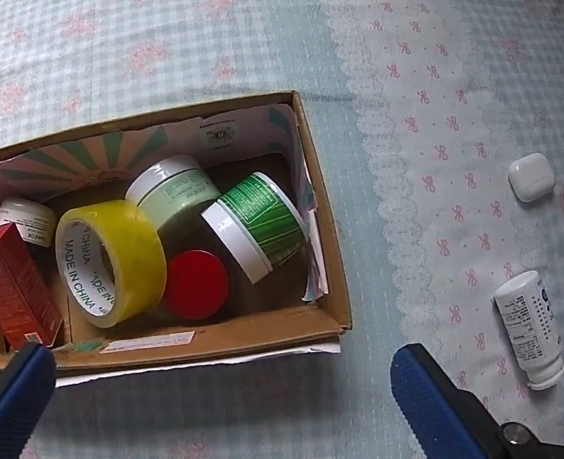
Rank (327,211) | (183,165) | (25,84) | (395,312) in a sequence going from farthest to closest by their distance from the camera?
1. (25,84)
2. (395,312)
3. (183,165)
4. (327,211)

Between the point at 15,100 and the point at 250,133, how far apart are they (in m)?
0.290

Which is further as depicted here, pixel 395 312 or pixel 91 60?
pixel 91 60

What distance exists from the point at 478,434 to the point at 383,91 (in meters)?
0.357

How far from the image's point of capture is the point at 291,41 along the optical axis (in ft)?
1.258

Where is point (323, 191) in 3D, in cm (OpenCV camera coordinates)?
(2.7, -2.4, 25.2)

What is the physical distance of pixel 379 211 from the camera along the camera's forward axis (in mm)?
355

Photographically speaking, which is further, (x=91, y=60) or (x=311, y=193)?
(x=91, y=60)

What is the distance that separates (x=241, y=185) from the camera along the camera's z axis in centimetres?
29.5

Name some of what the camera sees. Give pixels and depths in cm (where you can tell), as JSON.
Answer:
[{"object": "cardboard box", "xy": [149, 348], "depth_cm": 24.4}, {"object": "white bottle", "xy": [530, 327], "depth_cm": 29.6}, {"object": "yellow tape roll", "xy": [111, 262]}]

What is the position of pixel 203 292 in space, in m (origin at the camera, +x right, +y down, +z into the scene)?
(-0.058, 0.047, 0.291)

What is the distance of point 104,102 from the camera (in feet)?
1.192

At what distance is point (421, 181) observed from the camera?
0.361 metres

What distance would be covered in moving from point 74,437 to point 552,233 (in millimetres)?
516

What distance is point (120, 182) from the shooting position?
0.339 metres

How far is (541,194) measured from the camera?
1.142 feet

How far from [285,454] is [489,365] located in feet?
0.671

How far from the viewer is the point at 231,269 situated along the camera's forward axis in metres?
0.325
